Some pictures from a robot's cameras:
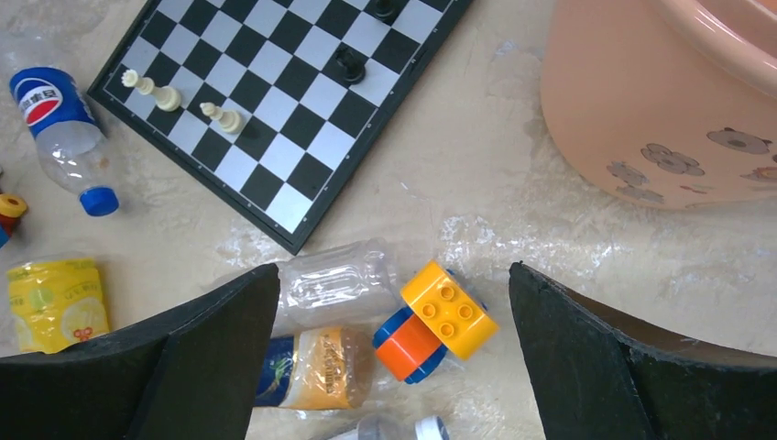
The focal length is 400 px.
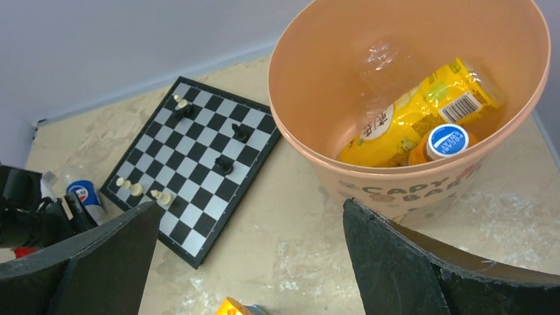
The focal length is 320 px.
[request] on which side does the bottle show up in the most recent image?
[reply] right
